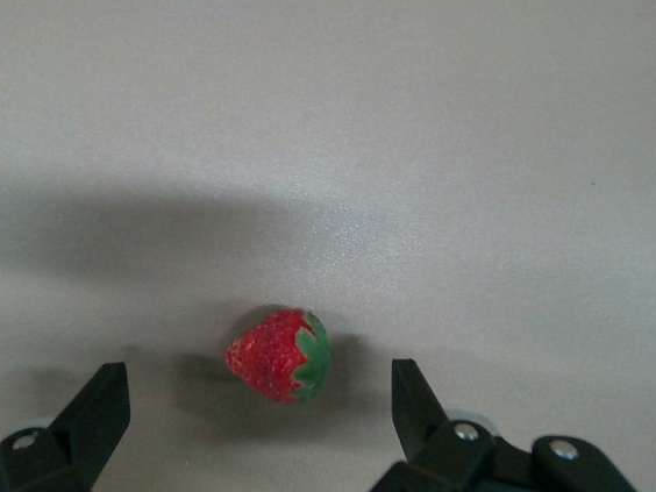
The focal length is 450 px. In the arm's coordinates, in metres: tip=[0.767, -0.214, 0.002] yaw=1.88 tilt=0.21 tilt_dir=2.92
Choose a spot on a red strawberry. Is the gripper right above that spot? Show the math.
Red strawberry: at (282, 357)
Where the gripper would land: (261, 378)
Error right in the picture ≈ 0.007 m
Error up in the picture ≈ 0.011 m
Picture right, in the arm's axes = (cos(yaw), sin(yaw)) = (cos(1.88), sin(1.88)) = (-0.304, 0.953)
Picture up, in the arm's axes = (-sin(yaw), cos(yaw)) = (-0.953, -0.304)
Move = error right * picture right + error up * picture up = 0.007 * (-0.304, 0.953) + 0.011 * (-0.953, -0.304) = (-0.013, 0.003) m
Goal = tip + move = (0.767, -0.214) + (-0.013, 0.003) = (0.754, -0.211) m
Distance to move = sqrt((-0.013)^2 + 0.003^2) = 0.013 m
Lined up (within 0.02 m)? 0.013 < 0.02, so yes
